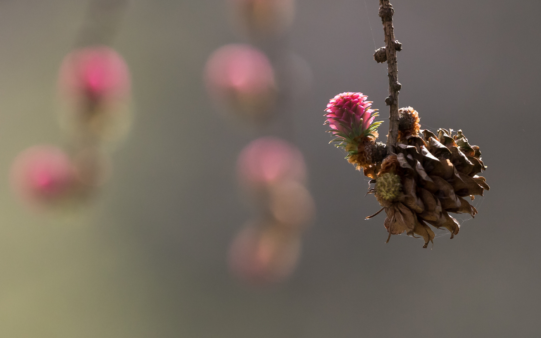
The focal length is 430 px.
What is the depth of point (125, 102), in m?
0.07
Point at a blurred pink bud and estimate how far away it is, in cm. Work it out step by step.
Location: (241, 79)
Opposite edges: (215, 51), (269, 111)
Size in pixels = sqrt((269 - 215)**2 + (111 - 51)**2) = 81 px
Physical size ~ 1.4 cm
Depth = focal length * physical size / size in pixels = 430 * 1.4 / 81 = 7.4 cm
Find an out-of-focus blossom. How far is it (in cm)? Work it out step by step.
Location: (95, 94)
Opposite edges: (92, 47), (99, 141)
Size in pixels = sqrt((99 - 92)**2 + (141 - 47)**2) = 94 px
Physical size ~ 1.5 cm
Depth = focal length * physical size / size in pixels = 430 * 1.5 / 94 = 6.9 cm
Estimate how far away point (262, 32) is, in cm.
7.8
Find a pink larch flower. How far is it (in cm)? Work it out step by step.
Location: (264, 254)
Opposite edges: (228, 263), (300, 244)
Size in pixels = sqrt((300 - 228)**2 + (263 - 244)**2) = 74 px
Physical size ~ 1.3 cm
Depth = focal length * physical size / size in pixels = 430 * 1.3 / 74 = 7.6 cm
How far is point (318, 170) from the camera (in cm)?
8.0
